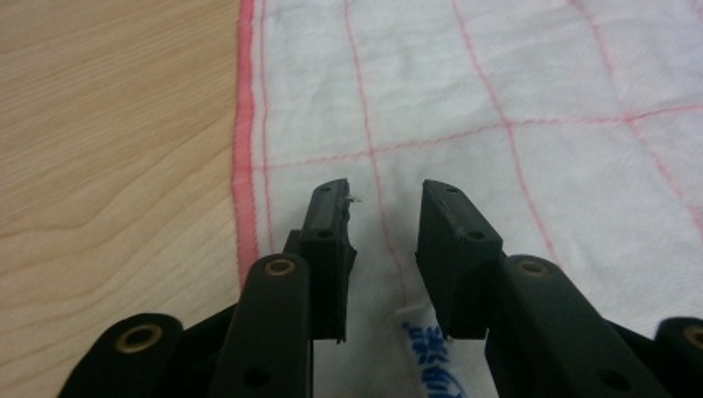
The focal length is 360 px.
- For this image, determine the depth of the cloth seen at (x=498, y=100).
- It's roughly 13.5 centimeters from the lens.
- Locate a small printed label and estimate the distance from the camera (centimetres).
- (x=423, y=340), 10.2 centimeters
